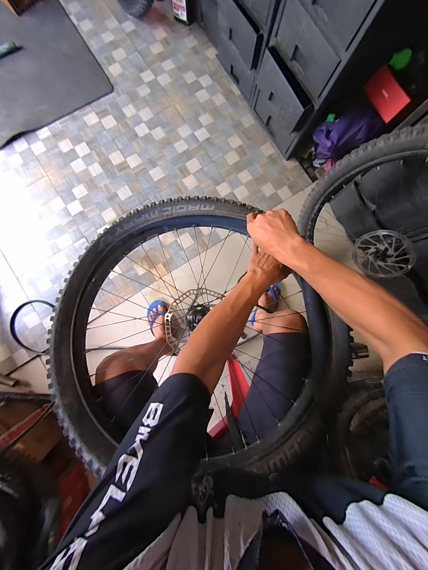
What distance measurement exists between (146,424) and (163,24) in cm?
185.1

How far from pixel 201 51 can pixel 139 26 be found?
1.233ft

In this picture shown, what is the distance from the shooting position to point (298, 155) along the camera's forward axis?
3.435 ft

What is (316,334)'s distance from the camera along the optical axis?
17.24 inches

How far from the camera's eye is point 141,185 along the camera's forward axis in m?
1.032

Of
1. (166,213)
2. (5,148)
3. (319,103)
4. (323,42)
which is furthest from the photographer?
(5,148)

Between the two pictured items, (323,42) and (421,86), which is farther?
(421,86)

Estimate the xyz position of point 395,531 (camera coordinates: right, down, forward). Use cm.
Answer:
(15.7, 21.4, 16.7)

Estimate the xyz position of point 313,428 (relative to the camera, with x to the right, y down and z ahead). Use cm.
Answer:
(19.2, 27.8, 37.4)

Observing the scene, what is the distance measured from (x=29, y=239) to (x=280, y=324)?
1299 mm

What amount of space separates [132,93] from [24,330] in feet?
4.498

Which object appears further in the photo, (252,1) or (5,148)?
(5,148)

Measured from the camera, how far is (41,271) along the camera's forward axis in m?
0.981

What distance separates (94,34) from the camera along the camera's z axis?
1.067 m

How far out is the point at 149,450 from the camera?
0.198m

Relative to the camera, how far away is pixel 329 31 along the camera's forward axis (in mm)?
626

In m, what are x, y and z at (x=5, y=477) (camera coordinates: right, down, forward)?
(-0.676, 0.624, 0.626)

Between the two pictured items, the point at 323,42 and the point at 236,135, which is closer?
the point at 323,42

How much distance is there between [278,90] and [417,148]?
632mm

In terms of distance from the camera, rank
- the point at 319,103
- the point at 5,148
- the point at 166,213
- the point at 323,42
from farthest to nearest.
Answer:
the point at 5,148, the point at 319,103, the point at 323,42, the point at 166,213

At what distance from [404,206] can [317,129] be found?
50.0 centimetres

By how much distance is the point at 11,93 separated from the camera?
1033 millimetres

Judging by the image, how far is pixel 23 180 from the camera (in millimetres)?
1015
